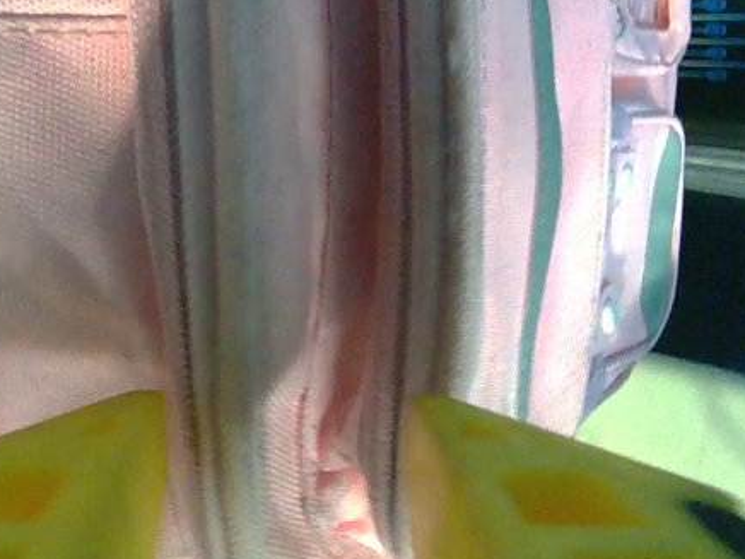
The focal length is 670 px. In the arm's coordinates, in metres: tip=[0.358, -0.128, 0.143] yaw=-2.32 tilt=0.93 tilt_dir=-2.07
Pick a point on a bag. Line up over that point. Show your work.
Bag: at (19, 117)
Going straight down, the gripper lands at: (284, 429)
Gap right in the picture ≈ -0.018 m
Gap up in the picture ≈ 0.043 m
Picture right, in the arm's axes = (cos(yaw), sin(yaw)) = (cos(-2.32), sin(-2.32)) = (-0.681, -0.732)
Picture up, in the arm's axes = (-sin(yaw), cos(yaw)) = (0.732, -0.681)
Move = gap right · picture right + gap up · picture up = -0.018 · (-0.681, -0.732) + 0.043 · (0.732, -0.681) = (0.044, -0.016) m
Target = tip + move = (0.358, -0.128) + (0.044, -0.016) = (0.402, -0.144) m
Distance to move = √(0.044² + (-0.016)²) = 0.047 m
Lined up before moving (within 0.02 m)? 0.047 ≥ 0.02, so no
